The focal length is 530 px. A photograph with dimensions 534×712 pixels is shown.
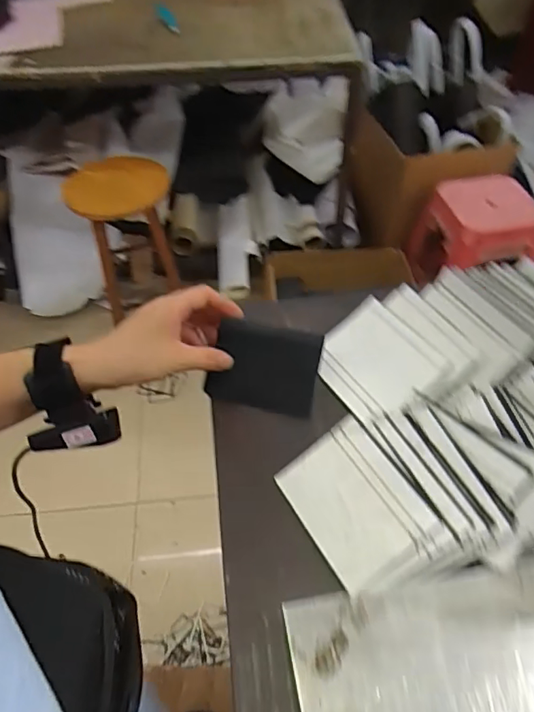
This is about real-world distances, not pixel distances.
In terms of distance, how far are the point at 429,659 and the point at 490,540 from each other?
0.294 feet

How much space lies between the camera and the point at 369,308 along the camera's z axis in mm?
534

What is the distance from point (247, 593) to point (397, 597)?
4.11 inches

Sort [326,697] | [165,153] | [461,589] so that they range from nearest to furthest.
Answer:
1. [326,697]
2. [461,589]
3. [165,153]

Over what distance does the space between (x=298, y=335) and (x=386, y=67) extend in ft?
6.255

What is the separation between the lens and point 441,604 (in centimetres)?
34.6

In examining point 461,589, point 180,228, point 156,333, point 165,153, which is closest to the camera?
point 461,589

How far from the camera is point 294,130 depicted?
2.238 metres

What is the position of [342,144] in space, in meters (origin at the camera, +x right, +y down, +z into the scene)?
(0.273, -0.764, 1.938)

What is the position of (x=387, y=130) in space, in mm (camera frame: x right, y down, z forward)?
(424, -793, 1887)

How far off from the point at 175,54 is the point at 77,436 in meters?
1.430

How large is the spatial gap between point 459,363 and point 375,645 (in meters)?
0.247

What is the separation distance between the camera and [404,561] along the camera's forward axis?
0.372 meters

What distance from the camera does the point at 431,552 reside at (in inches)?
14.52

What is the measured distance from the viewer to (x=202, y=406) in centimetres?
169.9

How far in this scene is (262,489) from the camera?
442mm

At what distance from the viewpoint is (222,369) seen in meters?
0.484

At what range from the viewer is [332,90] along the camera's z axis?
6.507 feet

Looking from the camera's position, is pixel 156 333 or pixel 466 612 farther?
pixel 156 333

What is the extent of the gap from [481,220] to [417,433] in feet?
4.855

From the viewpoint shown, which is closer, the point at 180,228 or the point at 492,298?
the point at 492,298

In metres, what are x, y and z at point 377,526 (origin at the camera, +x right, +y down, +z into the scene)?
(0.082, 0.126, 0.389)

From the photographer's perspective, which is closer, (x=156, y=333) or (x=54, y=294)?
(x=156, y=333)
